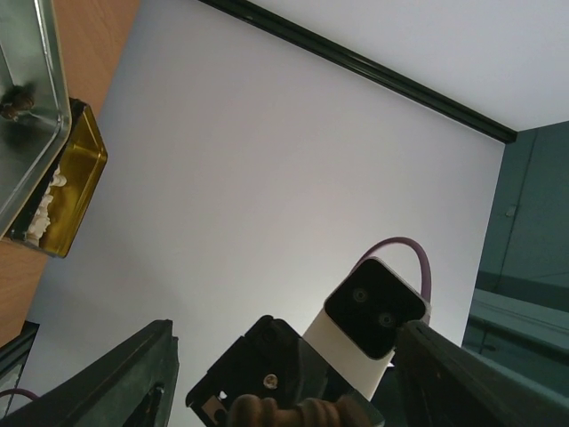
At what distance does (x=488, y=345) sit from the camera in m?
3.095

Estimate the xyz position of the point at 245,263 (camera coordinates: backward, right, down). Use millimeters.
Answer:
(-742, -76, 105)

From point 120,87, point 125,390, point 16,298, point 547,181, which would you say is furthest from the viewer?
point 547,181

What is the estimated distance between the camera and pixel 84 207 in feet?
1.720

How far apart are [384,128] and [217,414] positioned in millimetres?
771

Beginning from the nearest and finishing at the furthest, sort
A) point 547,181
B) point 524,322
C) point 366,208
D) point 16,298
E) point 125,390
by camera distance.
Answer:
1. point 125,390
2. point 16,298
3. point 366,208
4. point 524,322
5. point 547,181

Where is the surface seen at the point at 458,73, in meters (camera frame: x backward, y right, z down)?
(-0.740, 0.379, -0.303)

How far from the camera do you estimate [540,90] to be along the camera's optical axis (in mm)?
706

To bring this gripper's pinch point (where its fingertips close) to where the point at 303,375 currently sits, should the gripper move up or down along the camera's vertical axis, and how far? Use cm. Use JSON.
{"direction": "down", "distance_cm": 3.1}

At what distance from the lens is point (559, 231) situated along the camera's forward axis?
282.5 cm

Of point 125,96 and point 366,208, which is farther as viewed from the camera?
point 366,208

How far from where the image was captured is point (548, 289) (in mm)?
2775

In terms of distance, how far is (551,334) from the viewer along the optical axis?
253.1 cm

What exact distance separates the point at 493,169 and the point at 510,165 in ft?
10.261

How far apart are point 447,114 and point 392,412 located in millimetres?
796

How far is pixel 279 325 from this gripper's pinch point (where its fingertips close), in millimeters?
93

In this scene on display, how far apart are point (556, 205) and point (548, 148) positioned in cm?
59.4

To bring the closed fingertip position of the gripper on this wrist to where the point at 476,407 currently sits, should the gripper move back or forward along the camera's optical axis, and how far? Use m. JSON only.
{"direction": "back", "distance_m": 0.039}

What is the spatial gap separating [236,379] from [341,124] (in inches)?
27.81

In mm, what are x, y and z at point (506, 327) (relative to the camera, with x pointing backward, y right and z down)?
(-2886, 1884, 950)

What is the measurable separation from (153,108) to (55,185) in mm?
287

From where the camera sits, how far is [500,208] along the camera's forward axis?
135.62 inches

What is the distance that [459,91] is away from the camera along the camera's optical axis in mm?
804

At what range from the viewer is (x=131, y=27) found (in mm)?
629

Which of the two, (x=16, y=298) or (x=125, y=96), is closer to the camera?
(x=16, y=298)

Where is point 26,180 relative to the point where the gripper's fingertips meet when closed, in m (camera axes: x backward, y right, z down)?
(-0.238, -0.249, -0.068)
